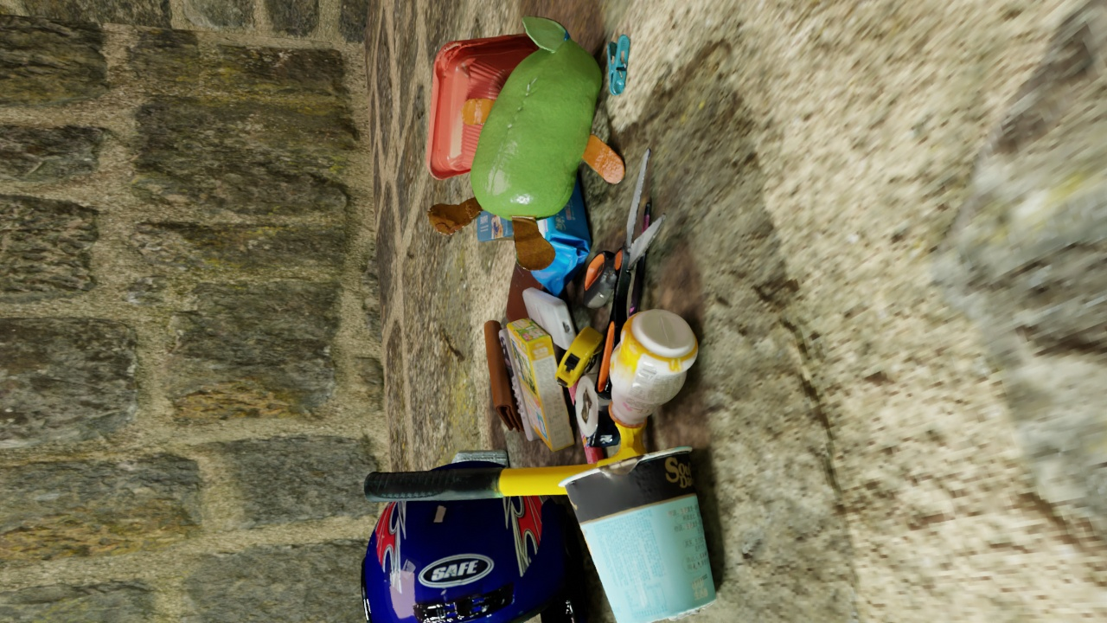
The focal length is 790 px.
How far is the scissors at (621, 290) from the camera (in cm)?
73.2
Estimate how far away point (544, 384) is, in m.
0.917
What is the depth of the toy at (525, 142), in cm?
82.4
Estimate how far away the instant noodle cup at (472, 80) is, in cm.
95.2
